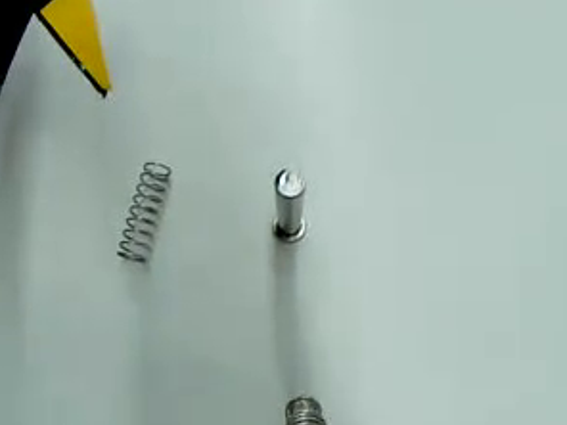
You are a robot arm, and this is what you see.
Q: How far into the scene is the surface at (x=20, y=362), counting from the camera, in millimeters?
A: Somewhere near 178 mm.
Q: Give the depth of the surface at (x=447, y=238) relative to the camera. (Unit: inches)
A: That's 7.9 in.
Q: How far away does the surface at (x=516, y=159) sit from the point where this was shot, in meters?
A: That's 0.216 m.
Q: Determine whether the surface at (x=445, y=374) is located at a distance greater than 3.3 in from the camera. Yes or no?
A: yes
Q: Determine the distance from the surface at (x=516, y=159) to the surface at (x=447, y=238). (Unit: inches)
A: 2.9 in or so.
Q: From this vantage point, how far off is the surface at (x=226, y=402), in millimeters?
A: Looks like 173 mm.
